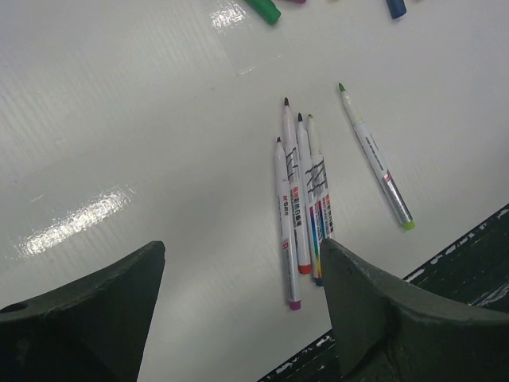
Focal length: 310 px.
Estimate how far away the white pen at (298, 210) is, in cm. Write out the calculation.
Real span ≈ 13.5 cm
Edges: (285, 99), (306, 274)
Span in the image = √((306 - 285)² + (274 - 99)²) = 176 px
Depth = focal length · real span / span in the image = 310 · 13.5 / 176 = 23.8 cm
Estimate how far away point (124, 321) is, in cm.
9.9
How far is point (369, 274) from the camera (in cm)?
10.3
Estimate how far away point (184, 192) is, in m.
0.220
